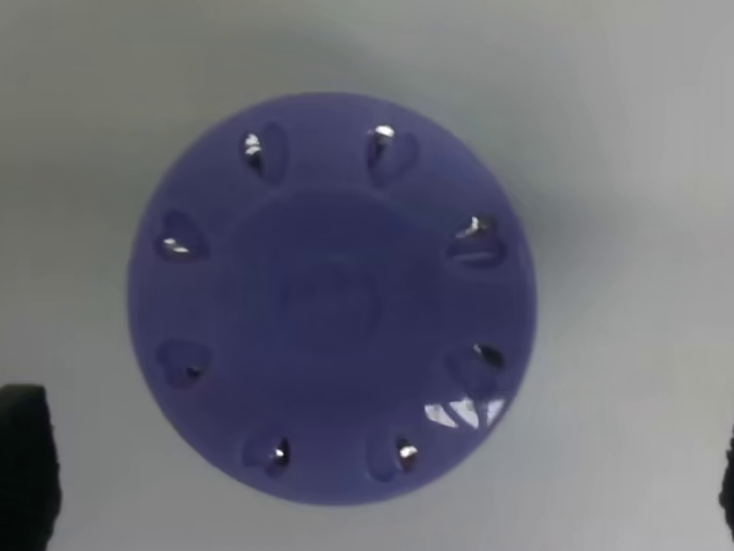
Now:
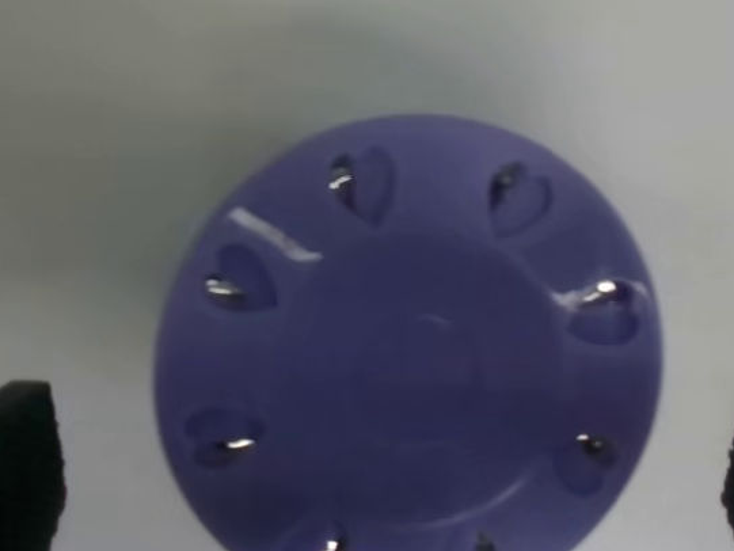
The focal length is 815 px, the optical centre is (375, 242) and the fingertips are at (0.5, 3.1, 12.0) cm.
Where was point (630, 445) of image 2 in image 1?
[515, 350]
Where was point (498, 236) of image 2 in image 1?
[377, 187]
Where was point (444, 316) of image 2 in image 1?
[339, 254]
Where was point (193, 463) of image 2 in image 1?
[165, 385]
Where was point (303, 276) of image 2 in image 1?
[227, 231]
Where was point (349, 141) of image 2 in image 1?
[251, 120]
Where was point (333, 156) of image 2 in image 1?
[239, 133]
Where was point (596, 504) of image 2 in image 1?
[494, 402]
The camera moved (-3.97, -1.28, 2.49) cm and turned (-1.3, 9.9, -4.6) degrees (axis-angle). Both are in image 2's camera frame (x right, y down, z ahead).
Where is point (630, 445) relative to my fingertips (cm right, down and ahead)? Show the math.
Match in image 1: (515, 350)
Lens distortion: small
Corrected for the turn = (515, 350) rotated by (1.3, -9.9, 4.6) degrees = (365, 335)
Parallax in x = 365 − 630 = -265 px
Pixels from centre = 365 − 375 = -10 px
Depth = (focal length × move right − pixels from centre × move ahead) ÷ parallax = (815 × (-3.97) − (-10) × 2.49) ÷ (-265) = (-3235.55 − (-24.9)) ÷ (-265) = -3210.65 ÷ (-265) = 12.1 cm
Right of the camera = (x − centre x) × depth ÷ focal length = (630 − 375) × 12.1 ÷ 815 = 3.8 cm
Down from the camera = (y − centre y) × depth ÷ focal length = (445 − 242) × 12.1 ÷ 815 = 3.0 cm
Offset = (right, down, depth) − fingertips = (3.8, 3.0, 12.1) − (0.5, 3.1, 12.0) = (3.3, -0.1, 0.1) cm
Between the fingers? maybe
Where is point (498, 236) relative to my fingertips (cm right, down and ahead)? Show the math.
Match in image 1: (377, 187)
Lens distortion: small
Corrected for the turn = (377, 187) rotated by (1.3, -9.9, 4.6) degrees = (240, 162)
Parallax in x = 240 − 498 = -258 px
Pixels from centre = 240 − 375 = -135 px
Depth = (focal length × move right − pixels from centre × move ahead) ÷ parallax = (815 × (-3.97) − (-135) × 2.49) ÷ (-258) = (-3235.55 − (-336.15)) ÷ (-258) = -2899.4 ÷ (-258) = 11.2 cm
Right of the camera = (x − centre x) × depth ÷ focal length = (498 − 375) × 11.2 ÷ 815 = 1.7 cm
Down from the camera = (y − centre y) × depth ÷ focal length = (236 − 242) × 11.2 ÷ 815 = -0.1 cm
Offset = (right, down, depth) − fingertips = (1.7, -0.1, 11.2) − (0.5, 3.1, 12.0) = (1.2, -3.2, -0.8) cm
Between the fingers? no
